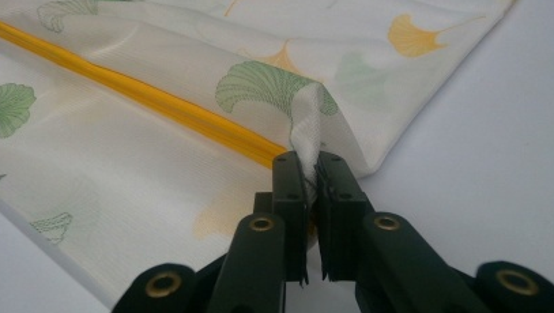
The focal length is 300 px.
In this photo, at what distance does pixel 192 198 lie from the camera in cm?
16.3

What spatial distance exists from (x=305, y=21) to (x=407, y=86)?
104 mm

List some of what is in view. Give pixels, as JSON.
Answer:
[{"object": "mesh fabric", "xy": [306, 131]}]

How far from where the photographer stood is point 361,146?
0.161m

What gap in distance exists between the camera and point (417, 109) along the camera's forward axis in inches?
6.87

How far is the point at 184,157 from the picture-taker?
0.179 metres

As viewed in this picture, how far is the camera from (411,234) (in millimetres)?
65

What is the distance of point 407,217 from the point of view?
0.138 metres

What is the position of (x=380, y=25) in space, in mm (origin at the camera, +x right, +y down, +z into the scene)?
(80, -102, 227)

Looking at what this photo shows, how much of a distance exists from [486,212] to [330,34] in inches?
6.39

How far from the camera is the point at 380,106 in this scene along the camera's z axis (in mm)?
179

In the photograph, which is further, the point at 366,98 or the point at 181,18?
the point at 181,18

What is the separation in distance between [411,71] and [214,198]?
15.0 cm

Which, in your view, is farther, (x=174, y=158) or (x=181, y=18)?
(x=181, y=18)

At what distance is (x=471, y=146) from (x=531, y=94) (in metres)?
0.061

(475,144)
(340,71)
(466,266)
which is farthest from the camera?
(340,71)

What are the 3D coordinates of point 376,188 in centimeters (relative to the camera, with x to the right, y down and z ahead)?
(4.9, 1.6, 14.5)

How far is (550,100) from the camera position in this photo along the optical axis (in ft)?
0.564
